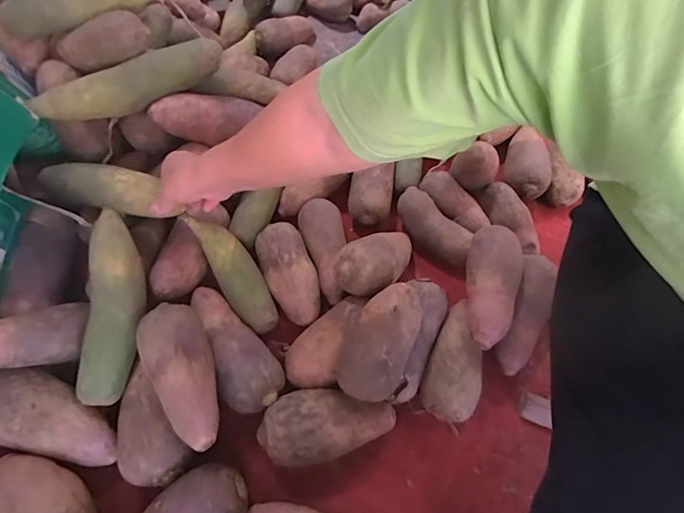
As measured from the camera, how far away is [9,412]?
479 millimetres

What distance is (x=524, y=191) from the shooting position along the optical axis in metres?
0.72

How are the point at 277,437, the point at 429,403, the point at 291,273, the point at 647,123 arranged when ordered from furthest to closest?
the point at 291,273
the point at 429,403
the point at 277,437
the point at 647,123

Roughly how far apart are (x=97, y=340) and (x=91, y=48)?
381 mm

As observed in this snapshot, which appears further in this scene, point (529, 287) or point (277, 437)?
point (529, 287)

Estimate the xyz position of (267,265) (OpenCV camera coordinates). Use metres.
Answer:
(-0.104, 0.013, 0.617)

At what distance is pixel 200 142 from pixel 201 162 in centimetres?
17.8

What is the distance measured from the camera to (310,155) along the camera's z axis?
14.20 inches

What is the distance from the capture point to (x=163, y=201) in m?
0.53

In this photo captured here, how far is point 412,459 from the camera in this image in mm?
543

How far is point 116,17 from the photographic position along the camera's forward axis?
1.865 feet

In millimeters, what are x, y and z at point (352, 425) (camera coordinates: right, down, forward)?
(13, 198, 500)

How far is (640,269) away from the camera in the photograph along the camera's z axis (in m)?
0.33

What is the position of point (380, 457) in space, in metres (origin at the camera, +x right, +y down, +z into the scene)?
(0.050, 0.258, 0.546)

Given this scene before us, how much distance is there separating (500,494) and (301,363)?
30.1cm

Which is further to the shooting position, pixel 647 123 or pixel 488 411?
pixel 488 411

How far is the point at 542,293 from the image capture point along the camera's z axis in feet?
1.93

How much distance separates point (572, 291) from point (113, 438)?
515 mm

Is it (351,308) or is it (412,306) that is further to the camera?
(351,308)

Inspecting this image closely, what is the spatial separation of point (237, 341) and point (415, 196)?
1.121 ft

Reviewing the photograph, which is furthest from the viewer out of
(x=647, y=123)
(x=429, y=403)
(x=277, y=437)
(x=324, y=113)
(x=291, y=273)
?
(x=291, y=273)

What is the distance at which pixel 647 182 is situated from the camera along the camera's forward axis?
0.19 metres

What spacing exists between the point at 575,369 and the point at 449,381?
21.9cm
